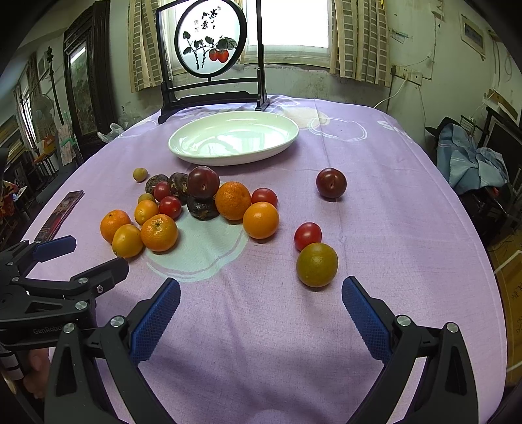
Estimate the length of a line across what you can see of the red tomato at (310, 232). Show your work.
Real span: about 2.8 cm
Opposite edges: (294, 240), (320, 229)
Apparent span = sqrt((320 - 294)^2 + (240 - 229)^2) = 28 px
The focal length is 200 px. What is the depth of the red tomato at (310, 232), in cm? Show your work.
Distance = focal length * real span / apparent span = 200 * 2.8 / 28 = 20.0 cm
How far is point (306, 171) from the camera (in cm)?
30.8
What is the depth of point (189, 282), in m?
0.180
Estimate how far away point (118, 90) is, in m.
1.067
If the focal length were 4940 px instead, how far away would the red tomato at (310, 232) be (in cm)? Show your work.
Distance = focal length * real span / apparent span = 4940 * 2.8 / 28 = 494.0 cm
